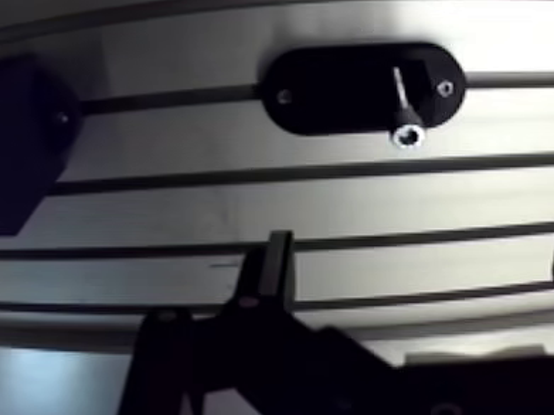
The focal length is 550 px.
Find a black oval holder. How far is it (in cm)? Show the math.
Position in the image: (329, 89)
Endpoints: (260, 94), (465, 85)
Span in the image = sqrt((465 - 260)**2 + (94 - 85)**2) = 205 px
True span ~ 10.5 cm
Depth = focal length * true span / span in the image = 550 * 10.5 / 205 = 28.2 cm
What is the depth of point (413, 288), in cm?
34.8
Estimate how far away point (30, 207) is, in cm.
25.4
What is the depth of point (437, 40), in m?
0.269
